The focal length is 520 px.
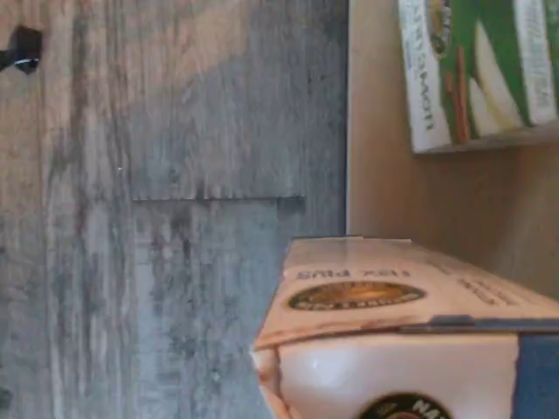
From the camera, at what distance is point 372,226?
318 millimetres

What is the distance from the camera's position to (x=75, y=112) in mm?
399

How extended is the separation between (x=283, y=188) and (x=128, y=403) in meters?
0.20

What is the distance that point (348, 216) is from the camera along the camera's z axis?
320 mm

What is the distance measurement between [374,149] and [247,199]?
0.12 meters

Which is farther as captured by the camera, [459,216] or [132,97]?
[132,97]

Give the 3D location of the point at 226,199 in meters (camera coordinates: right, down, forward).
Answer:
(-0.046, -0.015, 0.398)

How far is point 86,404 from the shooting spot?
1.354 ft

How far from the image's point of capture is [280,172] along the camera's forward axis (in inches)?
15.60

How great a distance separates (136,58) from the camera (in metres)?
0.40

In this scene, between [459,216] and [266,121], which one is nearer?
[459,216]

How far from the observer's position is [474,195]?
0.31m

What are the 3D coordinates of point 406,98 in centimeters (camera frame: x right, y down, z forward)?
(7.0, -7.0, 30.7)

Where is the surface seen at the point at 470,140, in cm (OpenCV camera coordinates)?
(7.4, -3.2, 21.4)

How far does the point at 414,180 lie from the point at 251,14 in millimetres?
180

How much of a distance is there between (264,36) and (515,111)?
0.854 feet

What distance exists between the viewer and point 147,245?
0.40 metres

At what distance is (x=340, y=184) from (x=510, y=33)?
237 mm

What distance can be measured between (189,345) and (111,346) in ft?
0.20

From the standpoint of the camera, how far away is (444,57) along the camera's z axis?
0.742 ft

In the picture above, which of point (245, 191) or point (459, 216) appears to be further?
point (245, 191)
